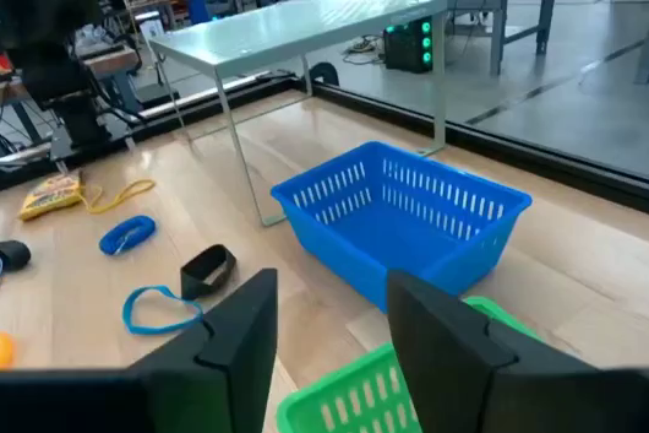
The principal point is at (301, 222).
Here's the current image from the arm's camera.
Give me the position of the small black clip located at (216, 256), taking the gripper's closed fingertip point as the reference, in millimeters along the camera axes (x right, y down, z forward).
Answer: [-80, 13, 223]
